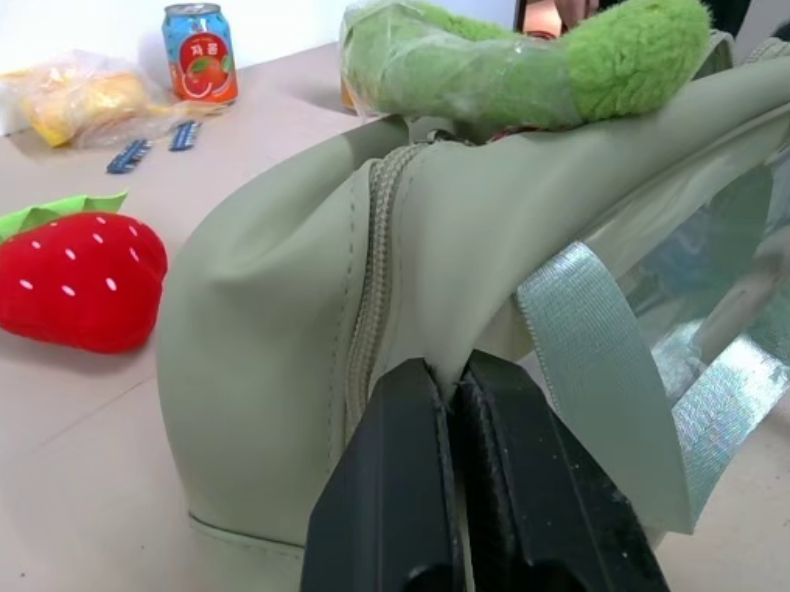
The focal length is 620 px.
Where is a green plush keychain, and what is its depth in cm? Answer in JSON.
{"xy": [415, 61], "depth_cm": 13.0}
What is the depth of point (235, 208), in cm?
13.0
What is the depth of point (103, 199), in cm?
34.8
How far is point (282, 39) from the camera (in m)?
0.76
